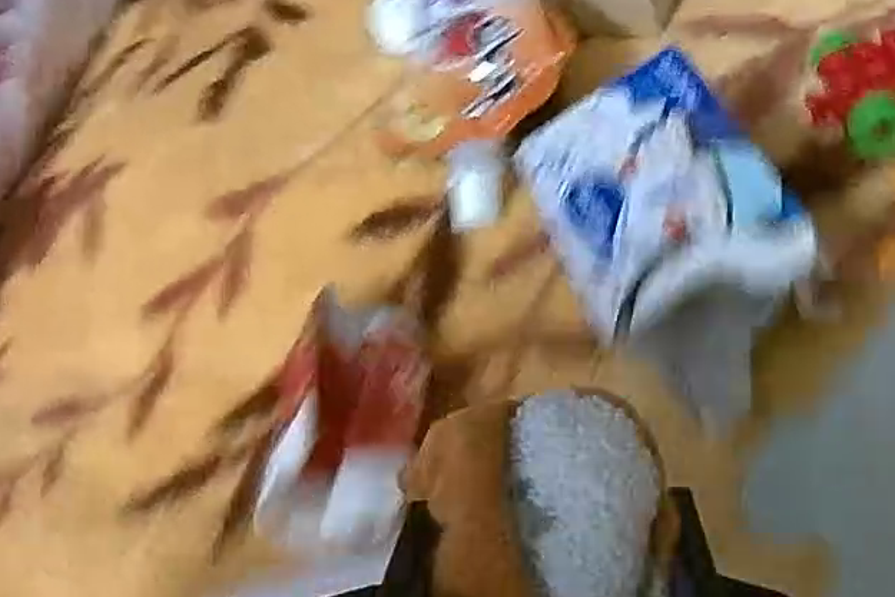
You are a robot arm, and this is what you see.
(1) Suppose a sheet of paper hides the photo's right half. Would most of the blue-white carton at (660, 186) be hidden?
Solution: yes
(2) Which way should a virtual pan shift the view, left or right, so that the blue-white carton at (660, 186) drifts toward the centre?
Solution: right
